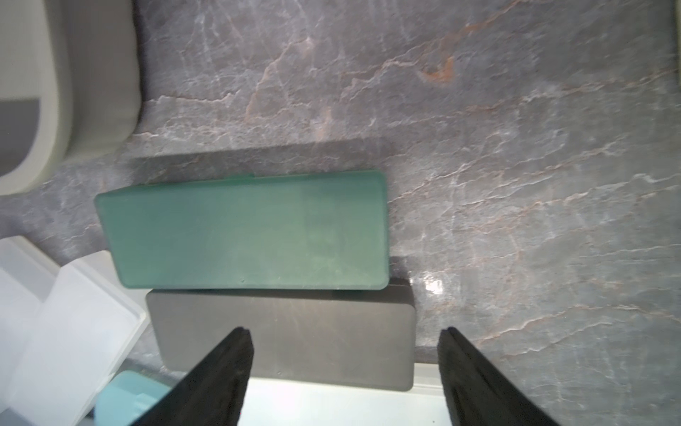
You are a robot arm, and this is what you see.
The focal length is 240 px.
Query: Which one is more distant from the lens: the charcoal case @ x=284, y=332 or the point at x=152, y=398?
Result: the point at x=152, y=398
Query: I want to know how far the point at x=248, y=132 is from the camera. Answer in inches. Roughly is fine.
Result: around 6 inches
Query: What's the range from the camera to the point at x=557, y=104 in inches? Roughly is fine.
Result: around 5 inches
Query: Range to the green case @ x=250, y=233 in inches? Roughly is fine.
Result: around 6 inches
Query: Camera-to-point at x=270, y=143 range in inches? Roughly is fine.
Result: around 6 inches
